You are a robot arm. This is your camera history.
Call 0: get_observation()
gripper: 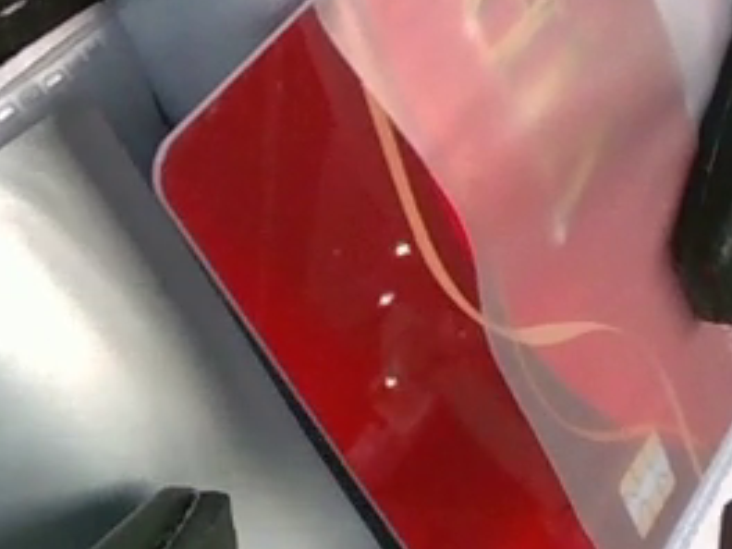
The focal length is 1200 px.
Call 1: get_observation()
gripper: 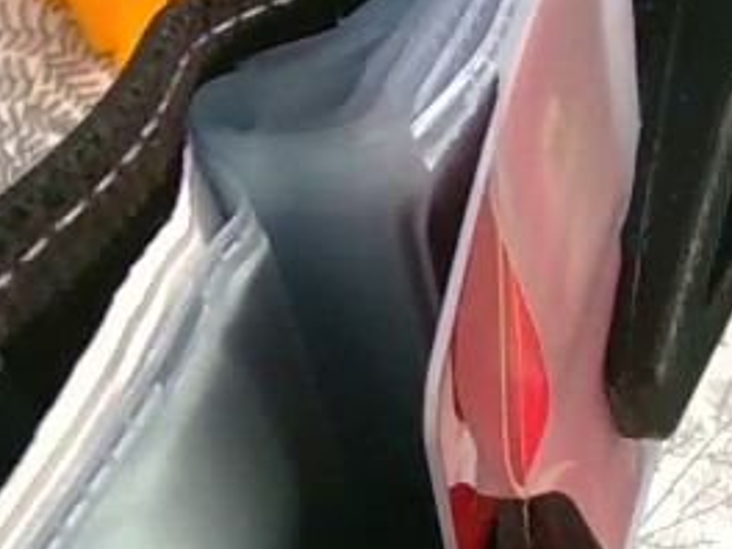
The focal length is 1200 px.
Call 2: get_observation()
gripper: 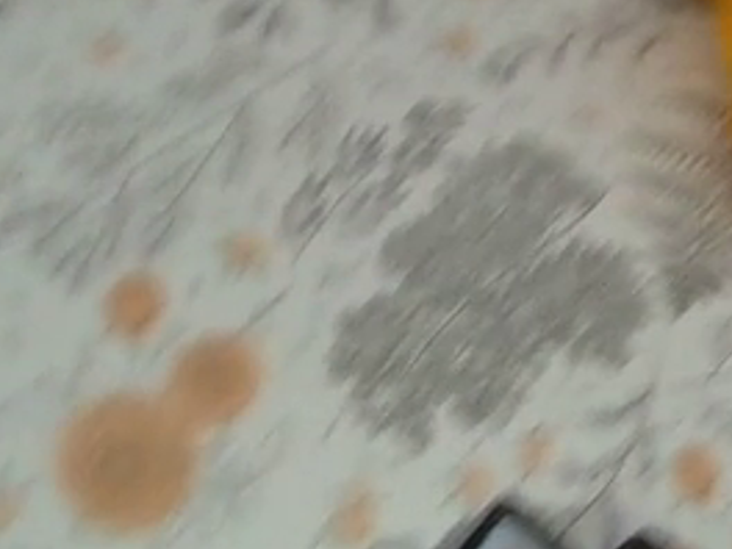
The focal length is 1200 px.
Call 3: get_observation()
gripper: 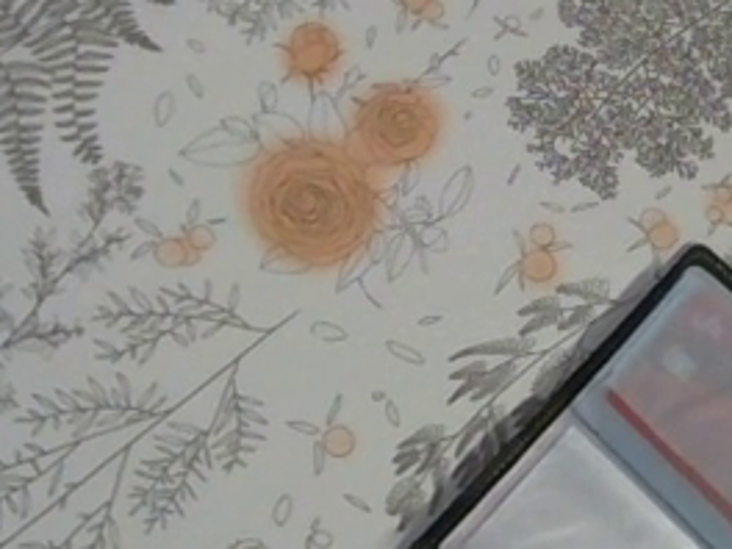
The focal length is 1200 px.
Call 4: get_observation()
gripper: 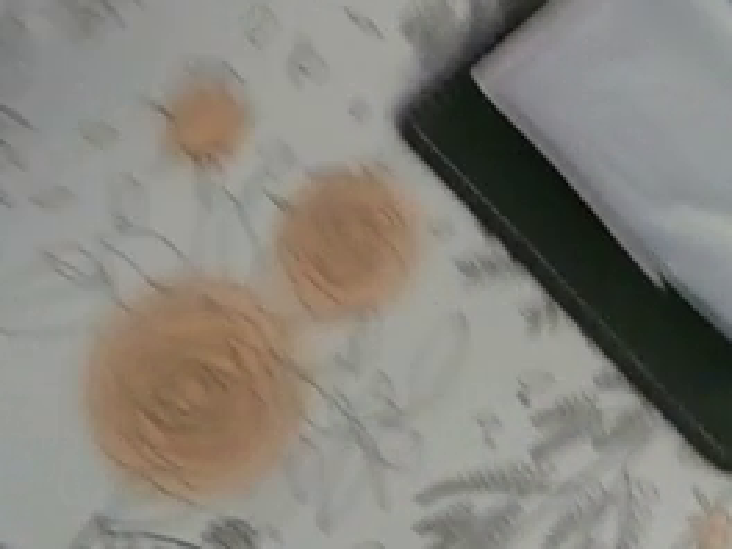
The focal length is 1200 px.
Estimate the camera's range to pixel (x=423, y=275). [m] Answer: 0.251
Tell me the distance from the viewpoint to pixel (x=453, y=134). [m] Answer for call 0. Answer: 0.097
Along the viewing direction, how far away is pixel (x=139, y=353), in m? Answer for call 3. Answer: 0.369
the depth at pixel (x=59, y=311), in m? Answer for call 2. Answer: 0.423
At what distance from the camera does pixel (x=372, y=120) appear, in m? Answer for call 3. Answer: 0.407
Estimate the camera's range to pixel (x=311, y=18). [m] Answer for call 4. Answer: 0.251
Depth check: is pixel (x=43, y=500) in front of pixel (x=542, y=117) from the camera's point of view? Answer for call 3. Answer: yes
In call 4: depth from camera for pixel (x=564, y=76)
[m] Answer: 0.241
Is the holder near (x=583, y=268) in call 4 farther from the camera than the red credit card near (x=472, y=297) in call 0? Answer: yes
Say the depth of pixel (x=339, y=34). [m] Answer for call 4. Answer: 0.252
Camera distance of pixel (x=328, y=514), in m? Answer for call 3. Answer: 0.363
